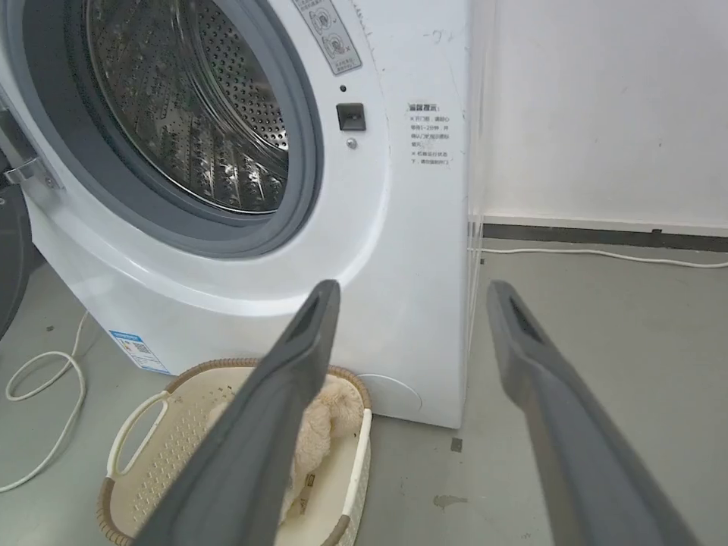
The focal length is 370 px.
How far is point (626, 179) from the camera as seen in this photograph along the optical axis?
0.728m

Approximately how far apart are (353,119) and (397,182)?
63 mm

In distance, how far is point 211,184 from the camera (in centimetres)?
54.5

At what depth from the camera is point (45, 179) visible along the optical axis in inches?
18.86

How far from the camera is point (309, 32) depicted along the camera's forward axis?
278 millimetres

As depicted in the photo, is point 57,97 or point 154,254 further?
point 154,254

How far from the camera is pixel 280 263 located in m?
0.452

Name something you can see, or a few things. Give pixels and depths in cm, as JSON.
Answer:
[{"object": "basket", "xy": [170, 440], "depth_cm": 53.8}]

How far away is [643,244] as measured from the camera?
790 mm

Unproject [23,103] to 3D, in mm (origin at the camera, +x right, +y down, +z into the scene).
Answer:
(-371, -185, 422)

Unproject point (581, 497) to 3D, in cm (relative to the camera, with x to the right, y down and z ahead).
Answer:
(3.3, 3.5, 5.4)

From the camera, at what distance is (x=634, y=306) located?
2.274ft

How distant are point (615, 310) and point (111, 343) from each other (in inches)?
42.06

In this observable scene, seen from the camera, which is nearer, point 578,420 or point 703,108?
point 578,420

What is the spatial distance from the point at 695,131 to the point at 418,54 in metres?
0.721

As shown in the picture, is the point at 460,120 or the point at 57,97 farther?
the point at 57,97

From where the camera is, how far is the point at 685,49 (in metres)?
0.562

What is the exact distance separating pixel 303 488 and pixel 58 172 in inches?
20.55
